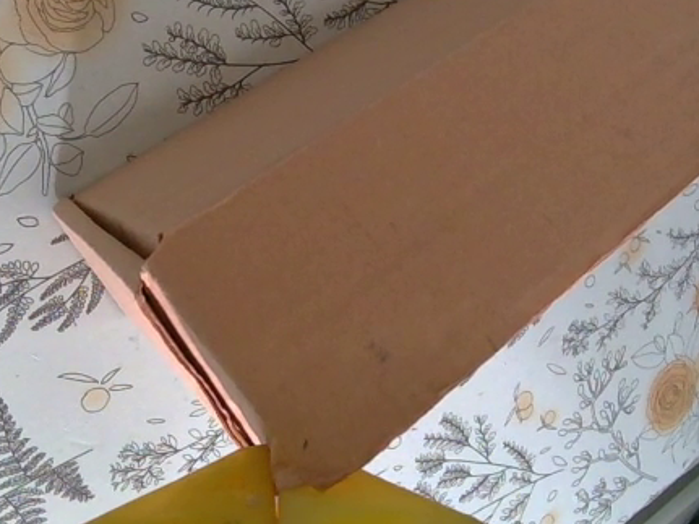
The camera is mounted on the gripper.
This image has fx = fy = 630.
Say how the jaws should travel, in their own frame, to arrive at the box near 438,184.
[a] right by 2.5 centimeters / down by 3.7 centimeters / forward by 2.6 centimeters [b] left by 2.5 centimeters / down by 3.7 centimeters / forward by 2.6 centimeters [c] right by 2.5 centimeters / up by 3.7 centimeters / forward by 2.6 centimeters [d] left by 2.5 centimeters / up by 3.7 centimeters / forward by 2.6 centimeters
c
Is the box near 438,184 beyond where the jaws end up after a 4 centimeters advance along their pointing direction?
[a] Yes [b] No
b
